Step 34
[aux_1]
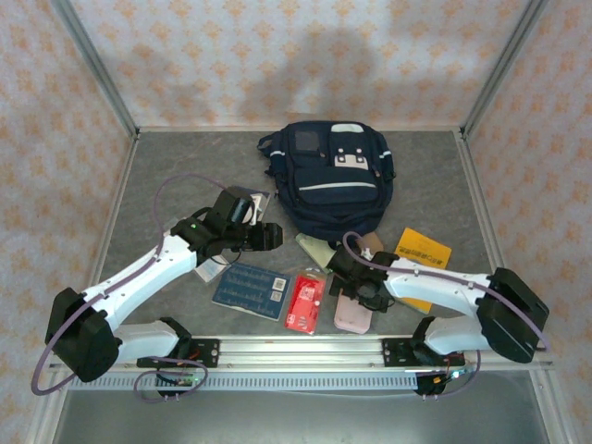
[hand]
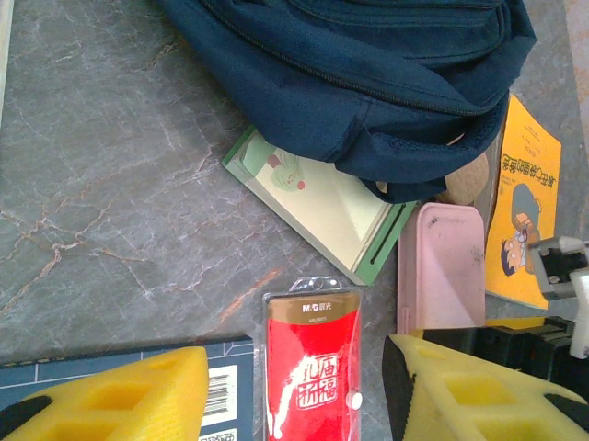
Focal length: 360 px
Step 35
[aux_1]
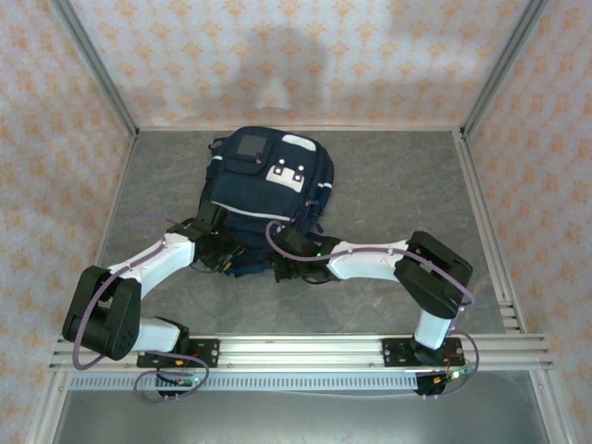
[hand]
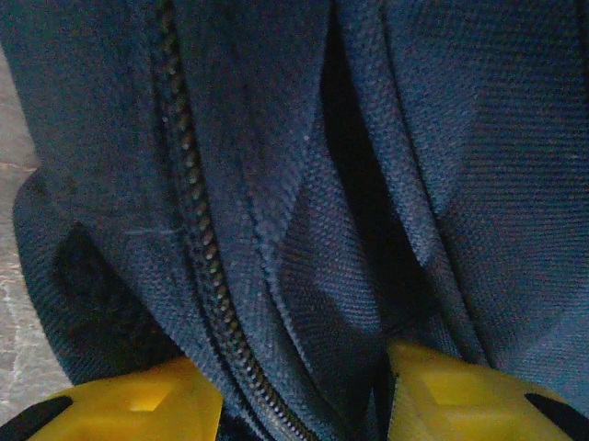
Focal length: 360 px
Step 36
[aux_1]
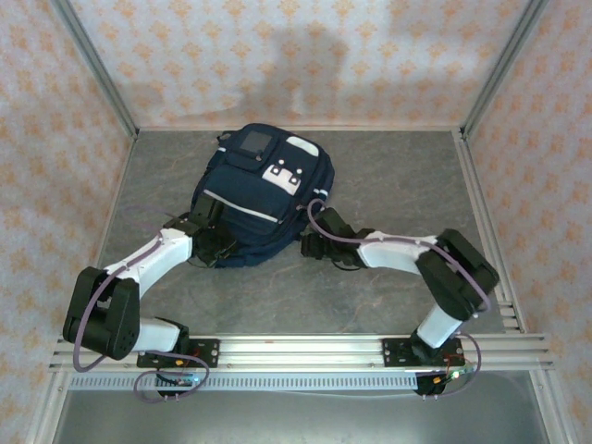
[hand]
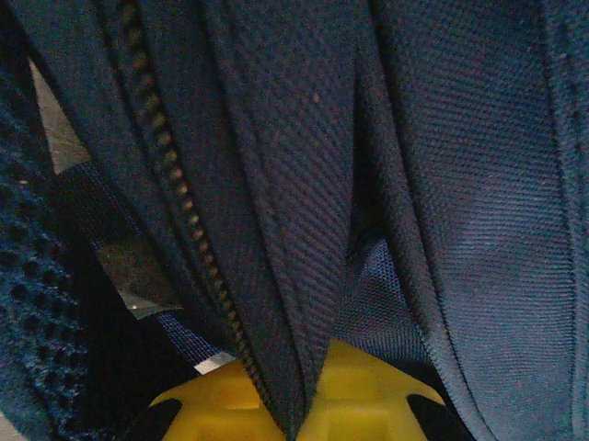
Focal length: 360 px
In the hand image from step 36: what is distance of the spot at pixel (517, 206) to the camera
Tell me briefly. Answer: I'd say 8.2 centimeters.
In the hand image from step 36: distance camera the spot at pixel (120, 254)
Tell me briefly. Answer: 11.0 centimeters or so.
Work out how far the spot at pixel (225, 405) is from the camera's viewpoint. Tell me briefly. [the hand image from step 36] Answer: 7.1 centimeters.
